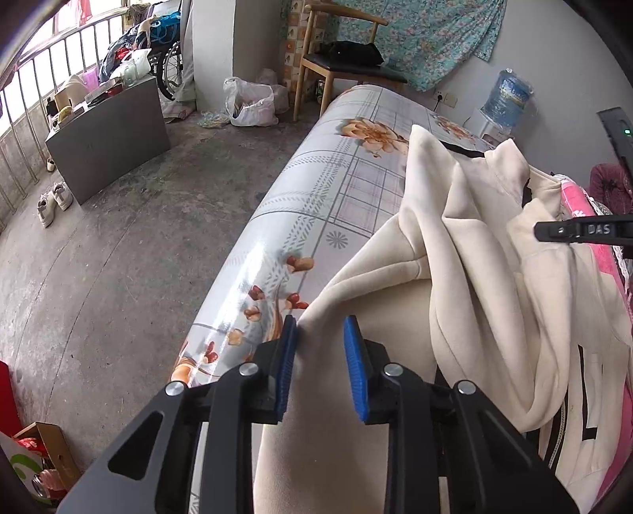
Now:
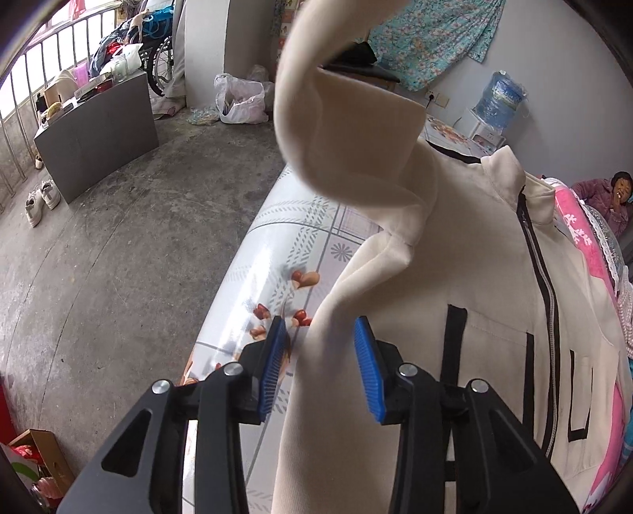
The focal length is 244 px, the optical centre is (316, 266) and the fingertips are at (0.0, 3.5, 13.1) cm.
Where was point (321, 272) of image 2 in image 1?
[316, 258]
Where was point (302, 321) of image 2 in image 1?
[295, 303]
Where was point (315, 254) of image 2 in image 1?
[311, 241]
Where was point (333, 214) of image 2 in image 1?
[330, 204]
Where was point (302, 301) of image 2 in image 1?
[296, 284]
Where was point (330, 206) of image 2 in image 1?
[328, 196]
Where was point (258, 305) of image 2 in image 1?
[253, 286]
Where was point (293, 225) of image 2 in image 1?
[291, 213]
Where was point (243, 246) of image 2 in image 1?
[243, 235]
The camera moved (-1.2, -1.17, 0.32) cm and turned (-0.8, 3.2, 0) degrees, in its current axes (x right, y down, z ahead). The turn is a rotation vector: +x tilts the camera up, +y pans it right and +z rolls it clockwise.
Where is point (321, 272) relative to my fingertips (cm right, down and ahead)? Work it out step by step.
In image 1: (316, 258)
Lens distortion: small
With the camera's turn undone = (316, 258) rotated by (0.8, -3.2, 0) degrees = (302, 255)
Parallax in x = 302 - 321 = -19 px
Pixels from centre = 302 - 316 = -14 px
Depth = (focal length · move right - pixels from centre · move ahead) / parallax = (244 · (-1.2) - (-14) · 0.32) / (-19) = (-292.8 - (-4.48)) / (-19) = -288.32 / (-19) = 15.2 cm
Right of the camera = (x - centre x) · depth / focal length = (321 - 316) · 15.2 / 244 = 0.3 cm
Down from the camera = (y - centre y) · depth / focal length = (272 - 266) · 15.2 / 244 = 0.4 cm
Offset = (right, down, depth) - fingertips = (0.3, 0.4, 15.2) - (0.0, 3.5, 13.1) = (0.3, -3.1, 2.1) cm
Between the fingers? no
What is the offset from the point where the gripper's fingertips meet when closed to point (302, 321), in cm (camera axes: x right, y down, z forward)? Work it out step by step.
In image 1: (295, 303)
Lens distortion: small
With the camera's turn undone = (295, 303) rotated by (0.8, -3.2, 0) degrees = (281, 300)
Parallax in x = 281 - 302 = -21 px
Pixels from centre = 281 - 316 = -35 px
Depth = (focal length · move right - pixels from centre · move ahead) / parallax = (244 · (-1.2) - (-35) · 0.32) / (-21) = (-292.8 - (-11.2)) / (-21) = -281.6 / (-21) = 13.4 cm
Right of the camera = (x - centre x) · depth / focal length = (302 - 316) · 13.4 / 244 = -0.8 cm
Down from the camera = (y - centre y) · depth / focal length = (321 - 266) · 13.4 / 244 = 3.0 cm
Offset = (right, down, depth) - fingertips = (-0.8, 3.0, 13.4) - (0.0, 3.5, 13.1) = (-0.8, -0.5, 0.3) cm
Between the fingers? yes
